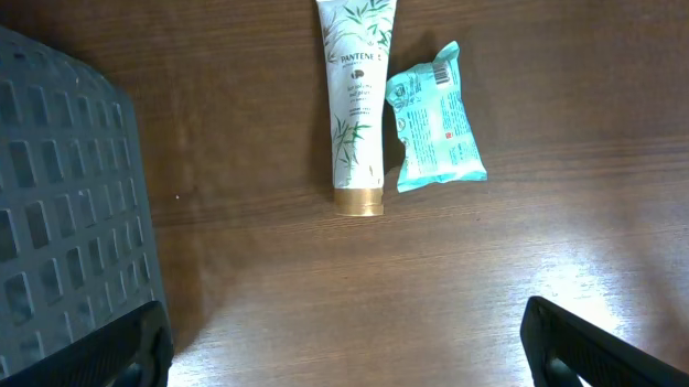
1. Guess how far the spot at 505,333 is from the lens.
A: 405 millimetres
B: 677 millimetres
A
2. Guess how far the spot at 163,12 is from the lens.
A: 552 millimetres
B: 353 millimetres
B
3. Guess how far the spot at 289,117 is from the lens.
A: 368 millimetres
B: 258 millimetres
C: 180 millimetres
A
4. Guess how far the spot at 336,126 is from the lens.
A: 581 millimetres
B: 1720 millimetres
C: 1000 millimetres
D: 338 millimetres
D
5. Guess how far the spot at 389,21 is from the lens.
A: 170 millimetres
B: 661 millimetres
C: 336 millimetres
C
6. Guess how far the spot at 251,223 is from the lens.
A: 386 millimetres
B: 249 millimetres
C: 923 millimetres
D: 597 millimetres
A
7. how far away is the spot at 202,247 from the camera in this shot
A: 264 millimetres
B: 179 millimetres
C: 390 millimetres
C
